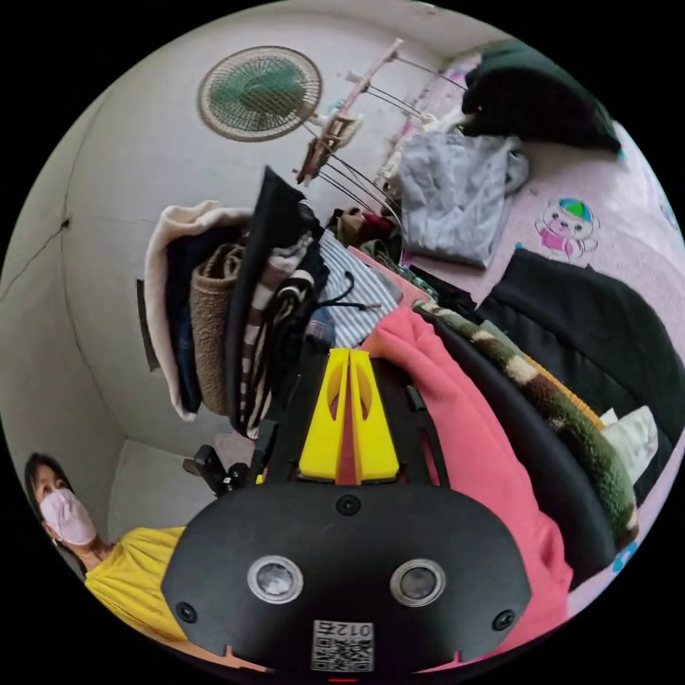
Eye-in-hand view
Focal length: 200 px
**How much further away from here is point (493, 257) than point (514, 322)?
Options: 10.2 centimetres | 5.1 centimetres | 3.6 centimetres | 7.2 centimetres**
7.2 centimetres

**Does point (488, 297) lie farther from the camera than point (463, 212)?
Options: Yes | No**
No

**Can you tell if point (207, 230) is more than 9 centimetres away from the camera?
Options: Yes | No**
Yes

